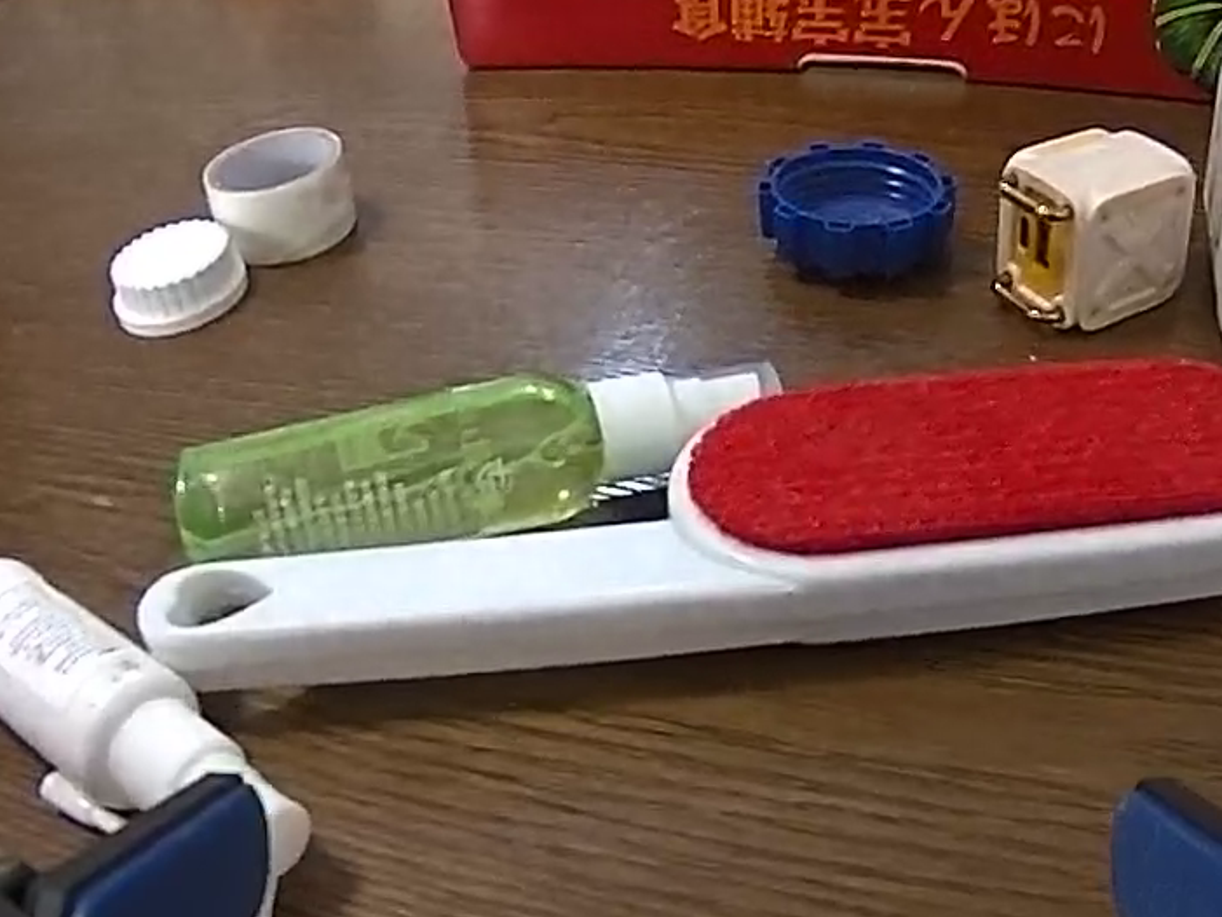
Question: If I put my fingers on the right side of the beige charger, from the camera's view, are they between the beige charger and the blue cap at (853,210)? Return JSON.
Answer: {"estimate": "no"}

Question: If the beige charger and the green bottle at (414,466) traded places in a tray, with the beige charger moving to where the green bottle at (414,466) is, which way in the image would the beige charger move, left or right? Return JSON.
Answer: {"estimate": "left"}

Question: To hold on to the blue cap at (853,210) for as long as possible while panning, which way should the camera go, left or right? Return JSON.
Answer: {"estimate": "right"}

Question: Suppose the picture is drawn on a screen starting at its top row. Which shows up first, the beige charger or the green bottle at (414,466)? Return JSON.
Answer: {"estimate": "the beige charger"}

